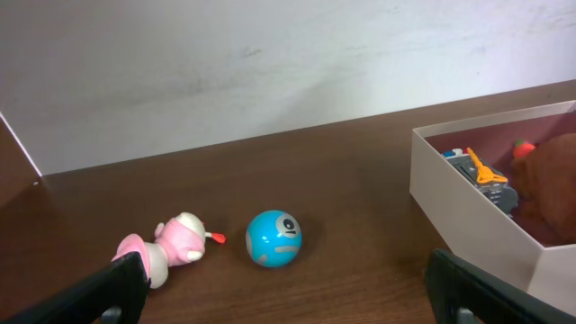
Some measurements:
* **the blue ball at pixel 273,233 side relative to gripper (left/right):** left
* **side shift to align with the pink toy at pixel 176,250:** left by 12.3 centimetres
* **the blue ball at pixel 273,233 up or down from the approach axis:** down
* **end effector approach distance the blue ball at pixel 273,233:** 15.7 centimetres
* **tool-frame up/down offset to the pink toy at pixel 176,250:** down by 15.5 centimetres
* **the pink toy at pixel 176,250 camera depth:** 32.0 centimetres
